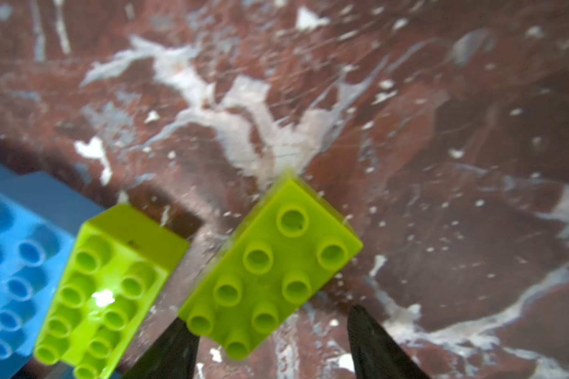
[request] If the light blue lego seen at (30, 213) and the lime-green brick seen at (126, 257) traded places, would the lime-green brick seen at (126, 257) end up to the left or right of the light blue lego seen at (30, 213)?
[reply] left
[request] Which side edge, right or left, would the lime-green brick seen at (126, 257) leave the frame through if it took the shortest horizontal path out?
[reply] left
